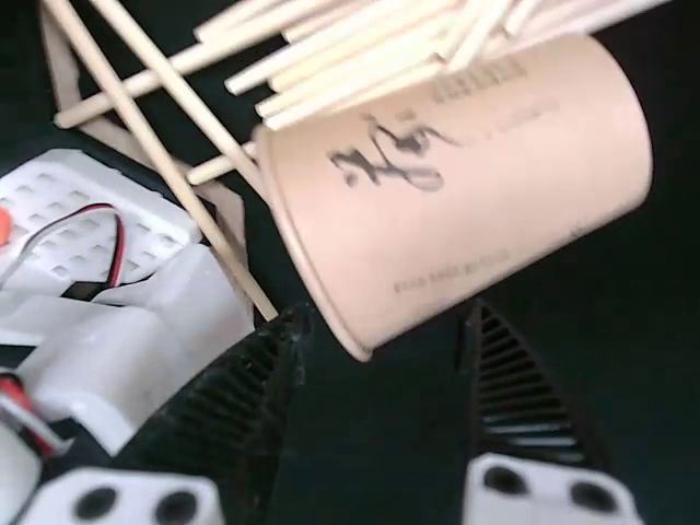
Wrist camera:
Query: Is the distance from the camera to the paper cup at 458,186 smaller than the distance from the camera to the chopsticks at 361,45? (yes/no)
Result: Yes
